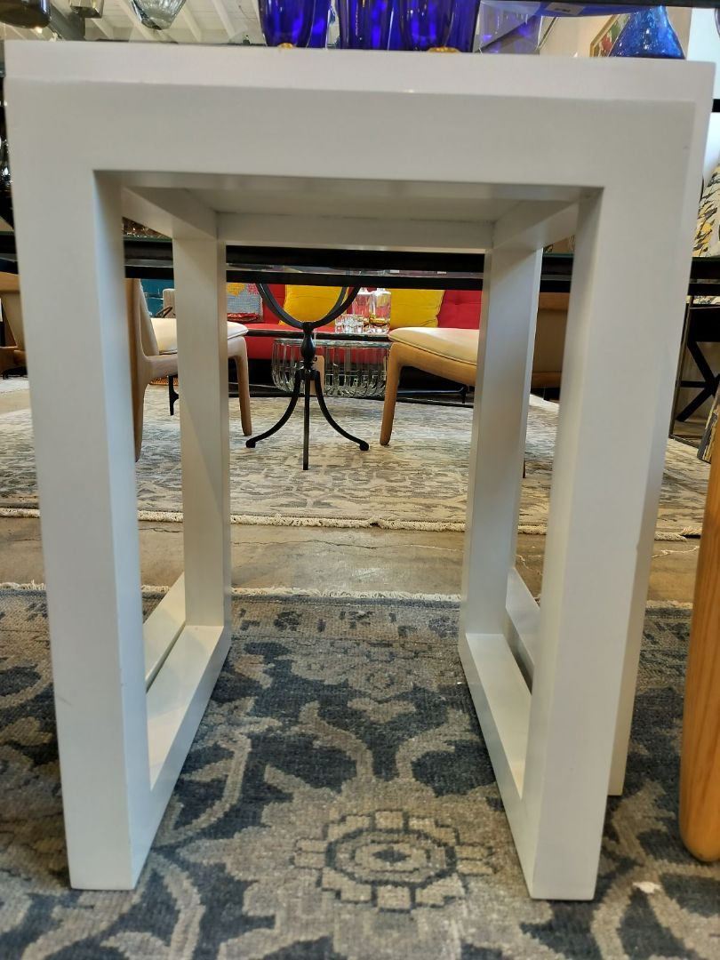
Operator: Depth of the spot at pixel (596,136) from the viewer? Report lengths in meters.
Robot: 0.852
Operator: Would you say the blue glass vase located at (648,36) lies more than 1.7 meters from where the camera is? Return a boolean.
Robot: false
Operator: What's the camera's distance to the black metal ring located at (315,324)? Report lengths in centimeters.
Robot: 259.1
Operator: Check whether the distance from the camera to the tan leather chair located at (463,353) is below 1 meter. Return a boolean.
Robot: false
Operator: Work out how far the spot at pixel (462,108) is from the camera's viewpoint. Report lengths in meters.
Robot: 0.854
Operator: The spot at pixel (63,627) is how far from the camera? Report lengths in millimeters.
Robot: 902
